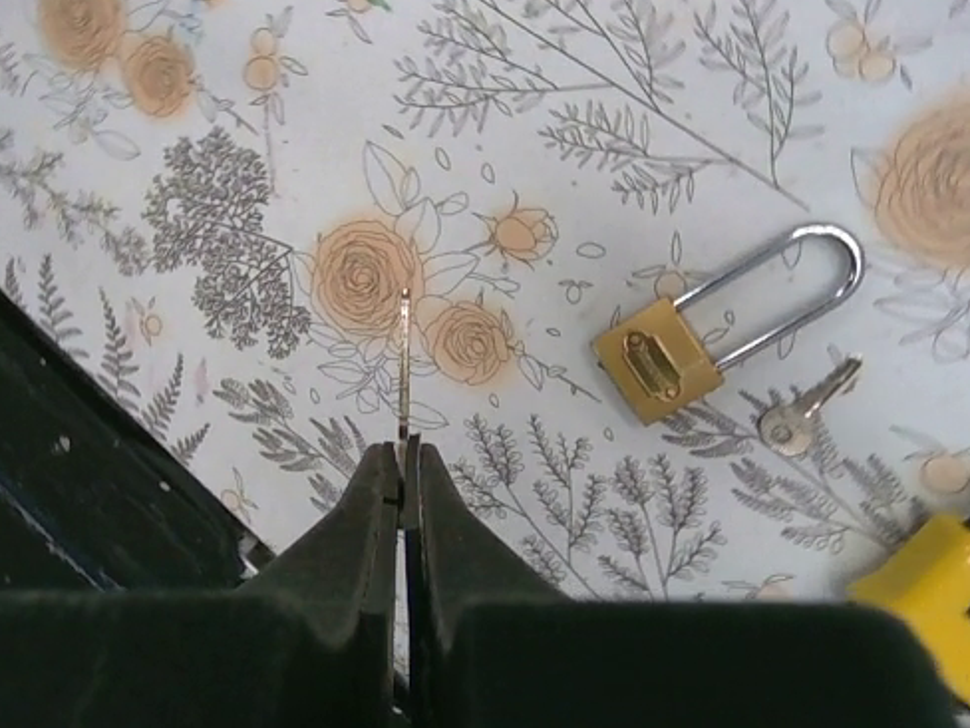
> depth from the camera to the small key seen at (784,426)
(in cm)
About 22.4 cm.
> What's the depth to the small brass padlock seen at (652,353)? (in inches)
About 8.7 in.
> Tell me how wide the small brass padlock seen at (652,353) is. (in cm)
About 2.4 cm.
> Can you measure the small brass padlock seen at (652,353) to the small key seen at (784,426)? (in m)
About 0.044 m.
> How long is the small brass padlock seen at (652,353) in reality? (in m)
About 0.074 m.
